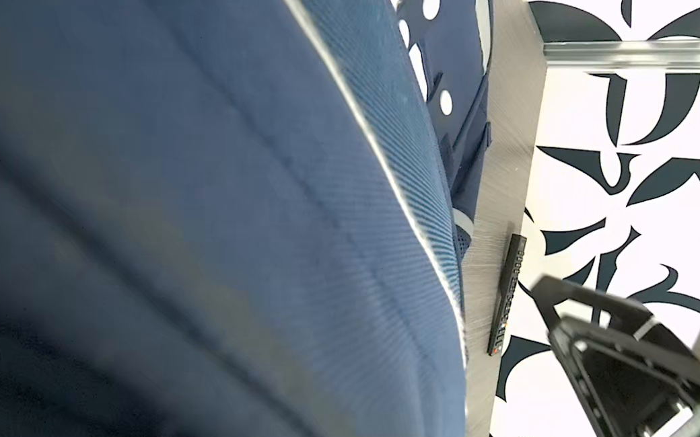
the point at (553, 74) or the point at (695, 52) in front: The point at (695, 52).
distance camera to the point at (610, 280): 70.9 cm.
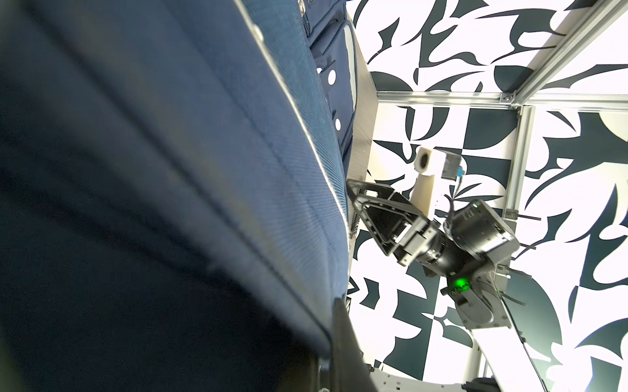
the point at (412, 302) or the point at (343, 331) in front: The point at (343, 331).
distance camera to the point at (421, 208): 27.7 cm.
